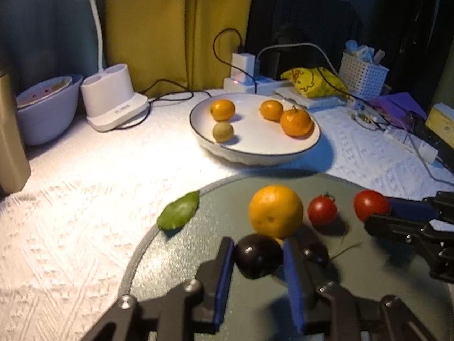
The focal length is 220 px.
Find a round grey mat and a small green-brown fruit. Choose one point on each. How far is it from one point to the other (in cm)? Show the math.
Round grey mat: pixel (173, 246), depth ≈ 16.3 cm
Small green-brown fruit: pixel (223, 132), depth ≈ 25.5 cm
Offset in the image plane ≈ 11.8 cm
Depth offset = 25.5 − 16.3 = 9.2 cm
Distance = √(offset in the image plane² + depth offset²) = √(11.8² + 9.2²) = 15.0 cm
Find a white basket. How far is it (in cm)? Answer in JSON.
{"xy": [364, 74], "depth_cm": 41.8}
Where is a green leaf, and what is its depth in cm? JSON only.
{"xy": [180, 214], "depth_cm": 18.4}
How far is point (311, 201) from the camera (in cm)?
19.4
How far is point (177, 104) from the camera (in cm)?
35.3
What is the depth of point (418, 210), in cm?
15.0
